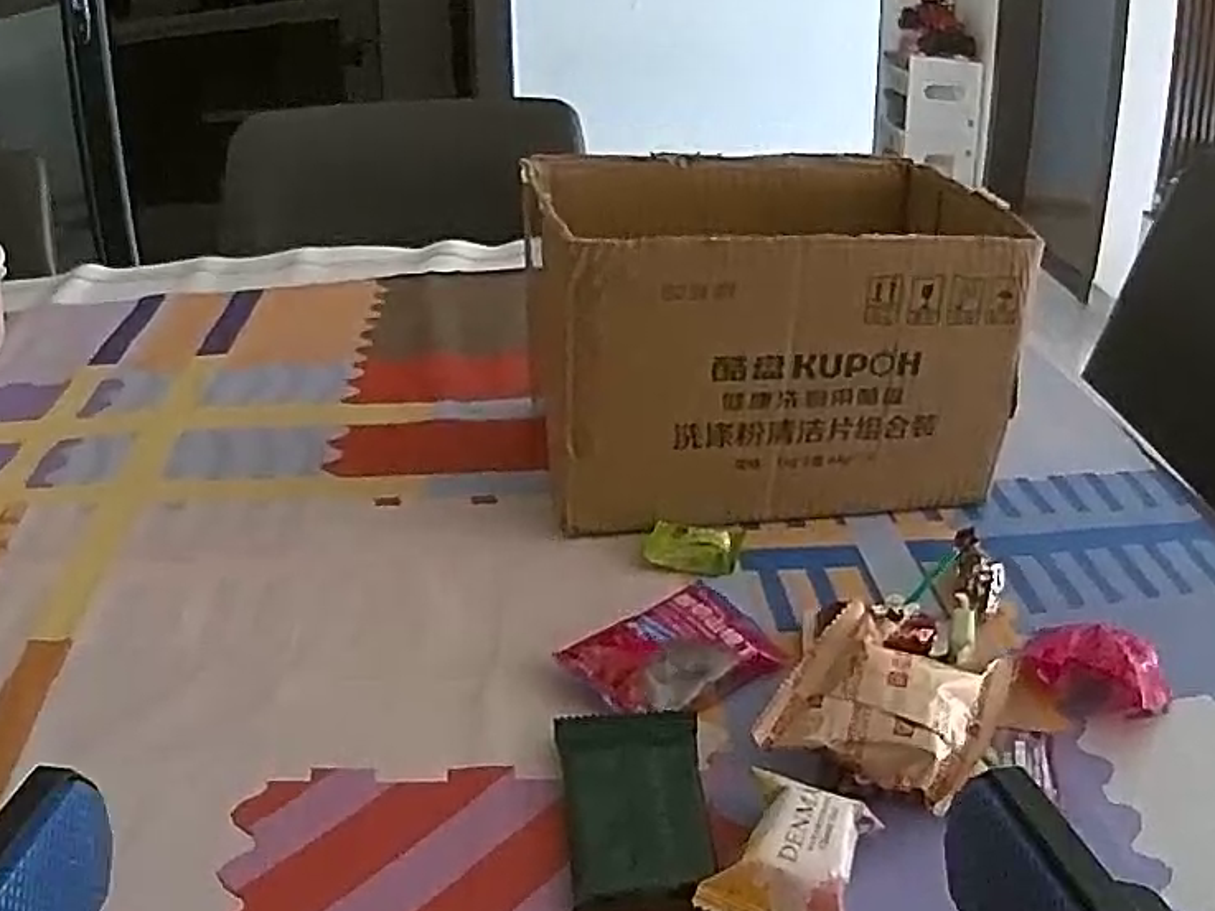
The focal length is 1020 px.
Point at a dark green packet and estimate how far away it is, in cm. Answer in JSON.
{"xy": [635, 783], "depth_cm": 34.2}
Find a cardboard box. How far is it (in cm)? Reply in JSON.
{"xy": [754, 338], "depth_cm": 43.4}
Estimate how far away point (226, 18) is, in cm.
276.4
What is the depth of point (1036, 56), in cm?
318.2
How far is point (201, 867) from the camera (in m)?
0.321
